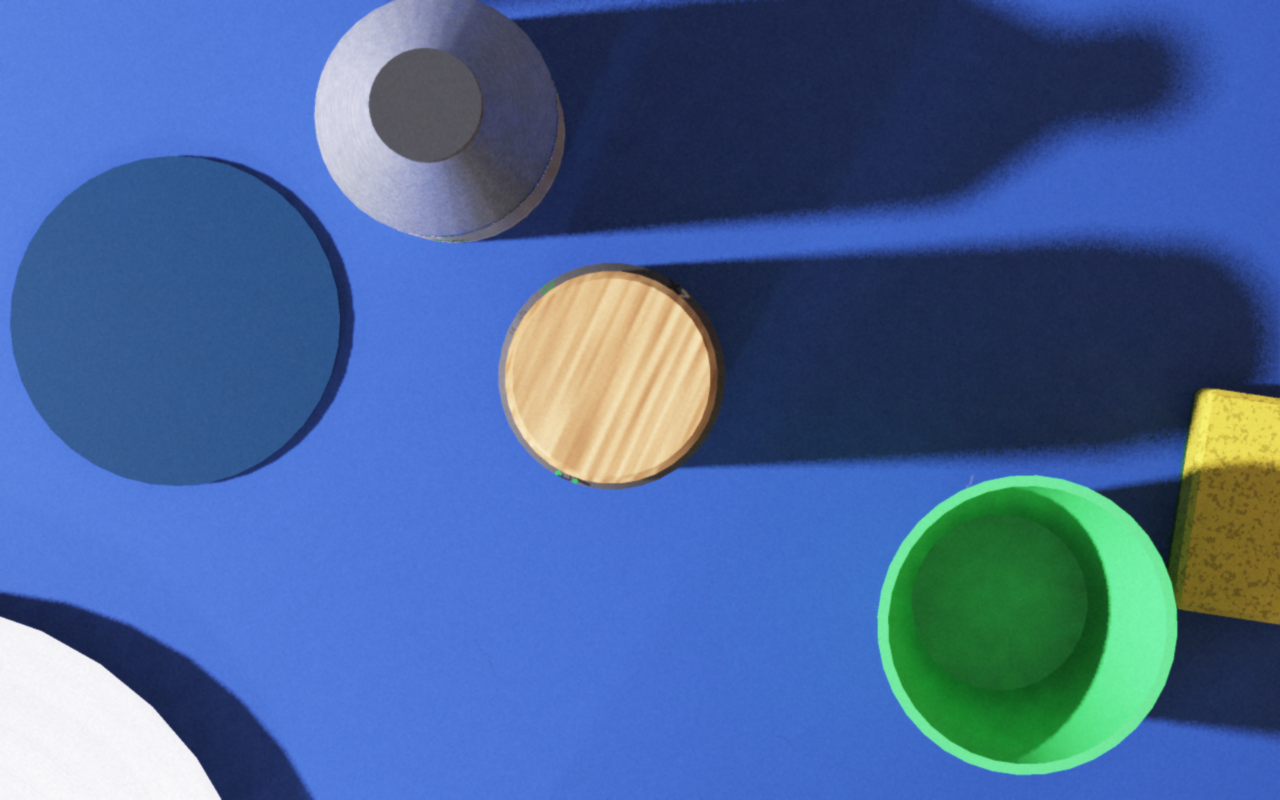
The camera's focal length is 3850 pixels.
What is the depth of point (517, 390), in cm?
105.4
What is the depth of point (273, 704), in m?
1.204
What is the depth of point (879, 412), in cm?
120.2
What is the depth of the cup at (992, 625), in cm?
111.1
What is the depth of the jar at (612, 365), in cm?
106.1
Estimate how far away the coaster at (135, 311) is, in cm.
119.0
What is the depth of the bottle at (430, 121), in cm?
107.1
